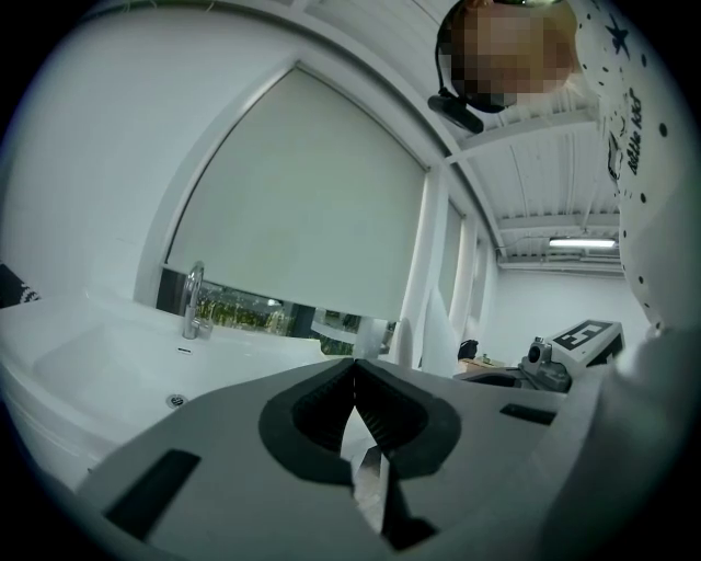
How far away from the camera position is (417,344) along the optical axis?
122.6cm

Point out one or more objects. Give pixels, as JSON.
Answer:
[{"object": "sink basin", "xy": [99, 352]}]

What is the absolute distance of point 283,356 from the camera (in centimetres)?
56.1

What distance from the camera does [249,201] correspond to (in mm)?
658

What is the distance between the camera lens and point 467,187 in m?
1.714

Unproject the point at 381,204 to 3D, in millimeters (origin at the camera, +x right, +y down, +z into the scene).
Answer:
(226, -526, 1117)

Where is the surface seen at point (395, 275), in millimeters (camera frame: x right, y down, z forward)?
(350, -19, 1238)

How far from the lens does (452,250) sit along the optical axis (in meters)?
1.842

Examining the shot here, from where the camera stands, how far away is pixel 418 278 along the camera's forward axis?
1.296 metres

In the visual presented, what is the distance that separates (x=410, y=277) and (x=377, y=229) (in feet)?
1.687

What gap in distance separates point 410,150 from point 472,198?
1.217m

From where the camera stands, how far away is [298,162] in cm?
76.7

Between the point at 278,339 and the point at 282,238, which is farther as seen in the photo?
the point at 282,238

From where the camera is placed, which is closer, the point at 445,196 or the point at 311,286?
the point at 311,286

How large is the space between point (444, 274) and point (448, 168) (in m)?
1.168

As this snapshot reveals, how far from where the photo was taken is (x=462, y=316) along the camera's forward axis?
1769 mm

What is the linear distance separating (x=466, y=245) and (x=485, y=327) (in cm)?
164.7

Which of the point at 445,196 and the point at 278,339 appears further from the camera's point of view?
the point at 445,196
